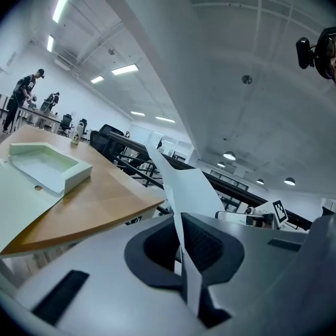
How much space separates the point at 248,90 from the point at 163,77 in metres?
2.54

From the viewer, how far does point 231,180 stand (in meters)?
6.24

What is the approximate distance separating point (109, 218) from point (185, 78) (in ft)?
7.47

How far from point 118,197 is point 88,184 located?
0.14 meters

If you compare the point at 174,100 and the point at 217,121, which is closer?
the point at 174,100

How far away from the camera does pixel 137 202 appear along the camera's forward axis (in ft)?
1.50

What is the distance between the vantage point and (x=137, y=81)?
3.52 metres

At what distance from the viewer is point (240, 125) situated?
330.5 centimetres

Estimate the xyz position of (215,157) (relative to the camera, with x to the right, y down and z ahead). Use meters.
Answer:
(3.240, -0.694, 6.277)

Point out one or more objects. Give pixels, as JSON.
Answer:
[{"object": "green box", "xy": [48, 167]}]

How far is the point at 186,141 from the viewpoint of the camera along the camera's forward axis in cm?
605.5

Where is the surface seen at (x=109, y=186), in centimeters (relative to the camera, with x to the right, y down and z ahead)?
(-29.5, 9.5, 46.8)

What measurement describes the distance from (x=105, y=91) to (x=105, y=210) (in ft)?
23.35

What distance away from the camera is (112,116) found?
551.2 cm

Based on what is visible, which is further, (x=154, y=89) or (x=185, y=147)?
(x=185, y=147)

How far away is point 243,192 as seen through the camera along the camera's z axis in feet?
1.78

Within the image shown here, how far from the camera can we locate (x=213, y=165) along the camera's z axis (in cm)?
650.9

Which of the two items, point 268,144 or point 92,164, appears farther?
point 268,144
